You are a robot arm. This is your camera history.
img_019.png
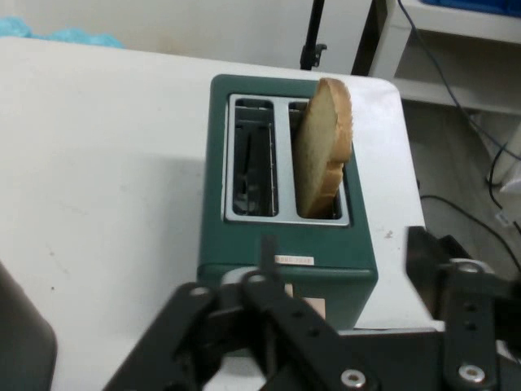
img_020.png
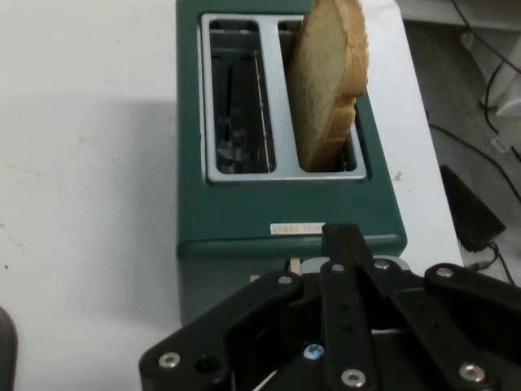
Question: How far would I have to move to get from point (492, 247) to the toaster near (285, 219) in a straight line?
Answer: About 96.1 cm, straight-line.

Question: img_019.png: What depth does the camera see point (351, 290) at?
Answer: 34.6 cm.

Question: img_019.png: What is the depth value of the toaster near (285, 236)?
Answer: About 34.5 cm from the camera.

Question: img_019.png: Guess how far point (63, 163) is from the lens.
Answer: About 57.6 cm.

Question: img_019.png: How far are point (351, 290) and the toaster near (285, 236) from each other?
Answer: About 6.0 cm apart.

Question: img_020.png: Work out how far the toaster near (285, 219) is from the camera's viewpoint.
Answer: I'd say 26.1 cm.

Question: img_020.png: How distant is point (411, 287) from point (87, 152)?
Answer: Somewhere around 39.1 cm.

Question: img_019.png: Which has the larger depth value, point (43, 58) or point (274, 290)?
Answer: That would be point (43, 58).

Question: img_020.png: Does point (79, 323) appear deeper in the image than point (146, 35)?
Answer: Nope.

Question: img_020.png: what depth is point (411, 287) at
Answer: Maybe 13.6 cm.

